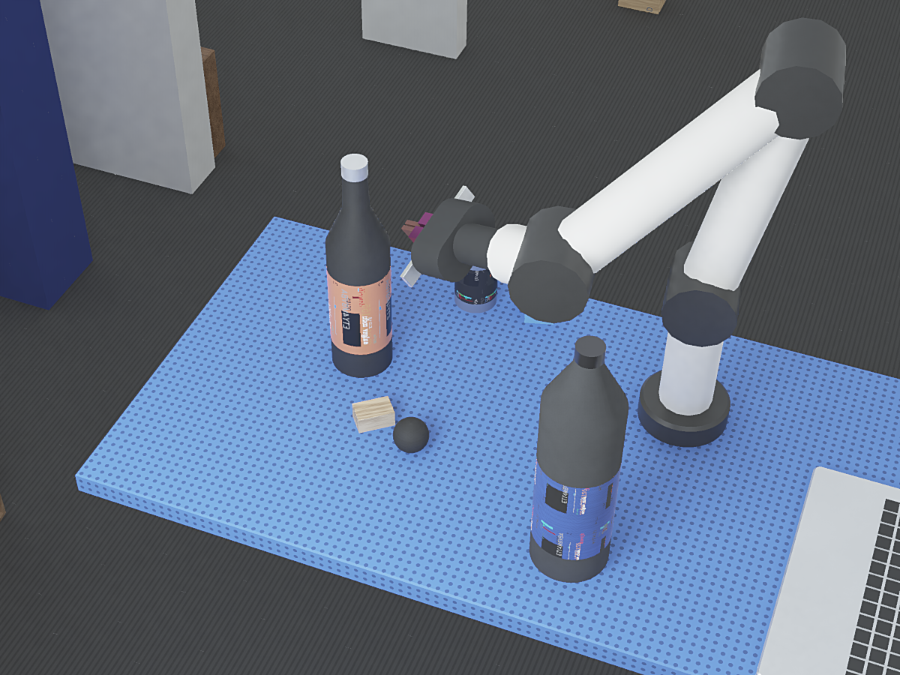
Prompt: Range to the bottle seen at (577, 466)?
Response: 145cm

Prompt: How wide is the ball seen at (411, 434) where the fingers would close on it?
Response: 4cm

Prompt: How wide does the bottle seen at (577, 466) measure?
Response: 9cm

